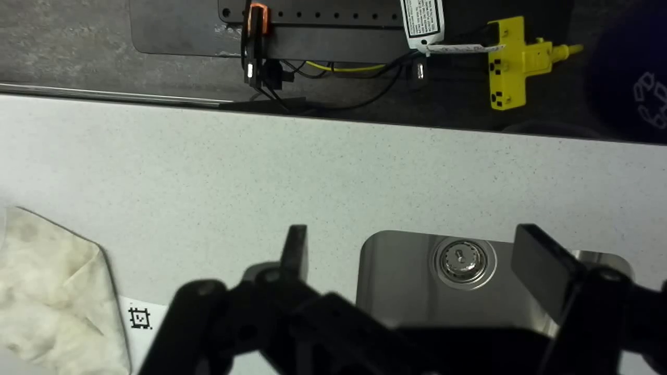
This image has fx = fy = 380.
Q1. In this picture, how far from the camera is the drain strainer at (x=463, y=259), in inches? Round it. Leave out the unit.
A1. 29

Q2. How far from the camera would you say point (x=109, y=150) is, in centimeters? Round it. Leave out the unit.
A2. 59

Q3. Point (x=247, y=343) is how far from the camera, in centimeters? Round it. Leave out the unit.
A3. 12

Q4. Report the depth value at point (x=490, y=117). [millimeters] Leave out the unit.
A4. 1312

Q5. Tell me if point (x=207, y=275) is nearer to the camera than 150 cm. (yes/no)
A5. Yes.

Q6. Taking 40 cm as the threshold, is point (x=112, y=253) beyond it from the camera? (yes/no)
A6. Yes.

